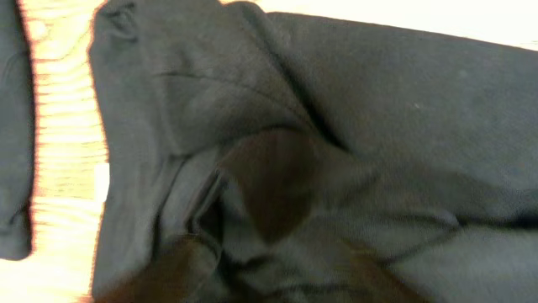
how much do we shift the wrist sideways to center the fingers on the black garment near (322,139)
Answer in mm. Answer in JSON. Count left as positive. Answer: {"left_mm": -29}
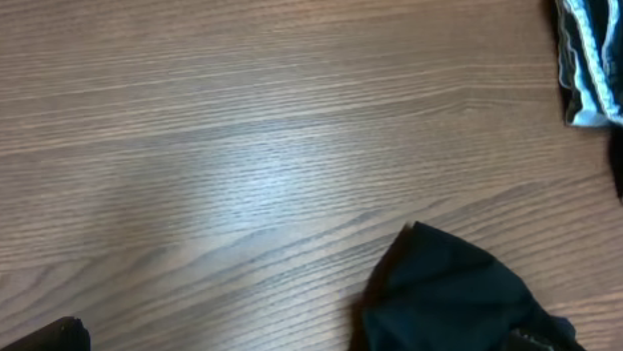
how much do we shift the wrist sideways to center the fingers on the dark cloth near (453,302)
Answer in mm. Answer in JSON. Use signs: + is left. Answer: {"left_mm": -116}
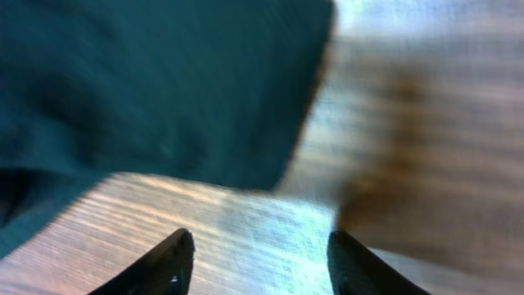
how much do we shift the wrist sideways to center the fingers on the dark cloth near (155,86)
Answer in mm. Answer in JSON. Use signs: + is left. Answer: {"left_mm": 45}
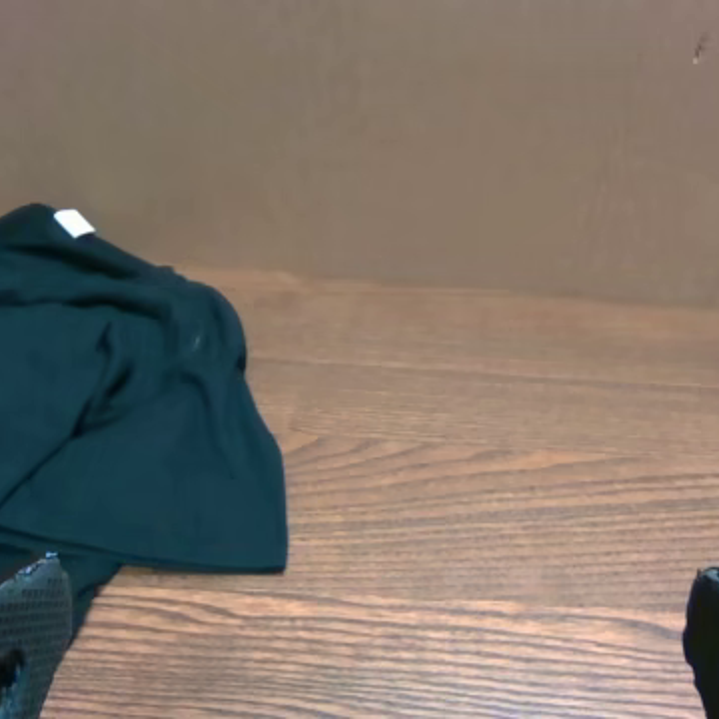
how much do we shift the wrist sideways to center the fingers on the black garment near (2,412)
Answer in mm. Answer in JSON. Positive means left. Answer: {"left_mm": 204}
